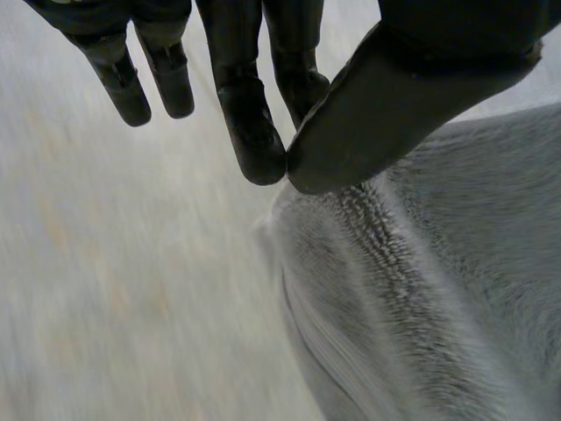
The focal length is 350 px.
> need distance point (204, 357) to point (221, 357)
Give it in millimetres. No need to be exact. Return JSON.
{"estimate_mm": 25}
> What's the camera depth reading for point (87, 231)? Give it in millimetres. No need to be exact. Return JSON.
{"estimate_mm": 530}
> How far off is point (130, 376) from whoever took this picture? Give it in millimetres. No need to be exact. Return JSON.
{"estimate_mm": 504}
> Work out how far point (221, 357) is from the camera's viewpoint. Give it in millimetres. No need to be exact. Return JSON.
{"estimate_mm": 523}
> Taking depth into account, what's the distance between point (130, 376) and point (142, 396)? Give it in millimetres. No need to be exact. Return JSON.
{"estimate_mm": 34}
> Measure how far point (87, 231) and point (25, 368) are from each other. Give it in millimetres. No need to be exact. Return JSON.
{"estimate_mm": 206}
